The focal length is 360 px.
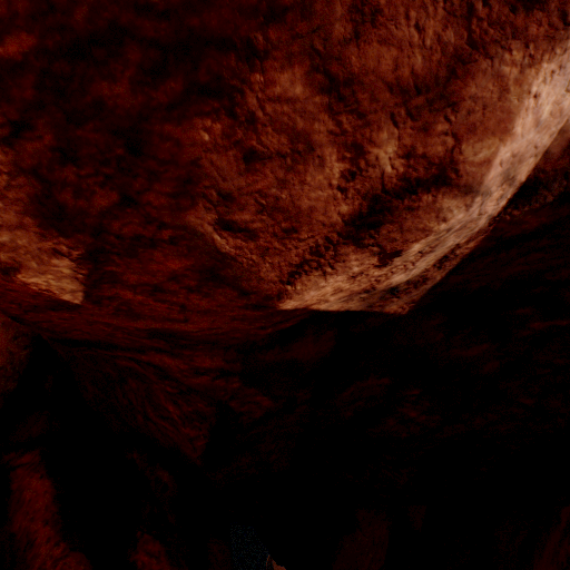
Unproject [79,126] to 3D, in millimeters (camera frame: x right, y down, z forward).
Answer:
(-1175, -906, 1923)

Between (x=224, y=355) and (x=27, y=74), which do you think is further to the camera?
(x=224, y=355)

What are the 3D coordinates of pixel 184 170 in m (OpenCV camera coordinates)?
(-0.60, -0.67, 2.03)

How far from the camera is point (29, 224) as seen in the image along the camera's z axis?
2281 millimetres

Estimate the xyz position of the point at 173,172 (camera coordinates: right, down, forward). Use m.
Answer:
(-0.67, -0.67, 2.04)

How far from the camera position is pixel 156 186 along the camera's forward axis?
2.12m

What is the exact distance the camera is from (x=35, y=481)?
5196 millimetres

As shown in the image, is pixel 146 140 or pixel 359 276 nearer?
pixel 146 140

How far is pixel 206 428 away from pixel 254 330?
2.03 metres

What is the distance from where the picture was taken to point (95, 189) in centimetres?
218

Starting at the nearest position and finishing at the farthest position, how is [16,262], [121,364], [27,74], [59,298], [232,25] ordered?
[232,25] → [27,74] → [16,262] → [59,298] → [121,364]

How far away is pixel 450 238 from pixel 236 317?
1.90 meters

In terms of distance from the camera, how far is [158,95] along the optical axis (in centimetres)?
179

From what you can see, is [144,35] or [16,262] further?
[16,262]

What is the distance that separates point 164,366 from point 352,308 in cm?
228

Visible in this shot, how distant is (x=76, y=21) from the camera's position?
5.23ft

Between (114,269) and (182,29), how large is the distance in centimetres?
176

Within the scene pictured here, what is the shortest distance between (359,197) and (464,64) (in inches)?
34.4

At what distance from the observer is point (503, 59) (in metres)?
1.84

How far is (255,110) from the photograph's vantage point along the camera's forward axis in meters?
1.84

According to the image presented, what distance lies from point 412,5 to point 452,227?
1549 mm

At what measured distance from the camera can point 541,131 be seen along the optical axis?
2352 mm

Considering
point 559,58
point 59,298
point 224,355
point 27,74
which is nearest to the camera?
point 27,74
